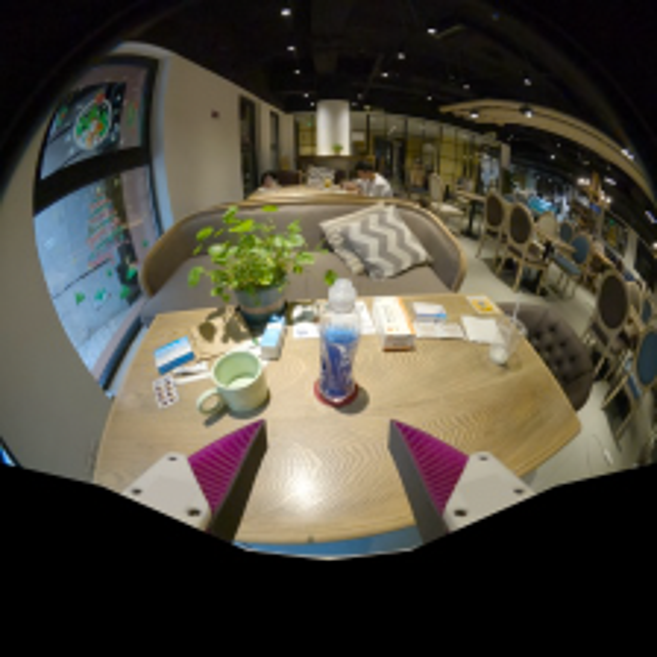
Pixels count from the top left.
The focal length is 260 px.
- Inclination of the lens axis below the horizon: 40°
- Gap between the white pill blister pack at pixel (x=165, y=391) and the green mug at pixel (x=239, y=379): 5.4 cm
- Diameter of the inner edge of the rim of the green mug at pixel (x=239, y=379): 9.2 cm
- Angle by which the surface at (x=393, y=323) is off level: 0°
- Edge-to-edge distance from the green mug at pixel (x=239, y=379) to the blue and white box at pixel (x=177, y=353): 12.0 cm
